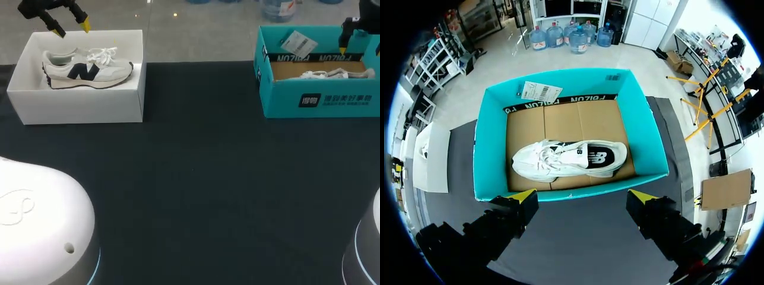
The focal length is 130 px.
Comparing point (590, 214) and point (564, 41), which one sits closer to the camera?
point (590, 214)

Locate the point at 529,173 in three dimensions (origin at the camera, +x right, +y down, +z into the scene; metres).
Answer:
(-0.130, 0.066, 0.277)

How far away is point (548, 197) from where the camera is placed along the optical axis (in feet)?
0.654

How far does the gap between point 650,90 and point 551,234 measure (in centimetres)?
189.3

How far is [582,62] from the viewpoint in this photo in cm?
152.9

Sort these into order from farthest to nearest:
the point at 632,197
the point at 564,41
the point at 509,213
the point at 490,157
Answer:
the point at 564,41 → the point at 490,157 → the point at 632,197 → the point at 509,213

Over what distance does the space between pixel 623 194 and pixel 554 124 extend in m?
0.302

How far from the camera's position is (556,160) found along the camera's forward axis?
262mm

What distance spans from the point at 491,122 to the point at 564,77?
0.764ft

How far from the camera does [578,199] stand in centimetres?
32.7

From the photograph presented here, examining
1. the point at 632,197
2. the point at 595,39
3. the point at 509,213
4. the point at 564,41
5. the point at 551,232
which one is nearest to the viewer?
the point at 509,213

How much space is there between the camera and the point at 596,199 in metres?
0.331

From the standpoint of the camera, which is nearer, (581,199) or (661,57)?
(581,199)

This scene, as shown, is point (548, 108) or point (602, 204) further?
point (548, 108)

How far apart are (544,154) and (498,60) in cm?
255.6

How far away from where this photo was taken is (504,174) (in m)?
0.309

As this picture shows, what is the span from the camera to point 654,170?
0.832ft

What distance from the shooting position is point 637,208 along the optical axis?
0.286ft

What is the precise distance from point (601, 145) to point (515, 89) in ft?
0.903

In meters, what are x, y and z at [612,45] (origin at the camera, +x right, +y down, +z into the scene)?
(0.559, -1.917, 1.754)

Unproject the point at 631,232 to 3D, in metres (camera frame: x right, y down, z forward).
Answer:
(0.152, 0.270, 0.304)

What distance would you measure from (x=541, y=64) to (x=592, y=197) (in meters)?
1.889

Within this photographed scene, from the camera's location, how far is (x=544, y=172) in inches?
10.49
